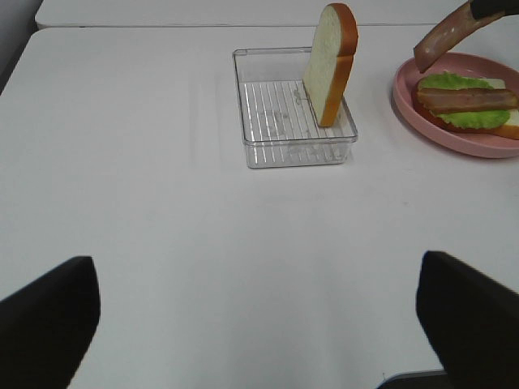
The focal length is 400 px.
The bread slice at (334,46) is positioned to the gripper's right.
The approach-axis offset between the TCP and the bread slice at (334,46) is 38.5 centimetres.
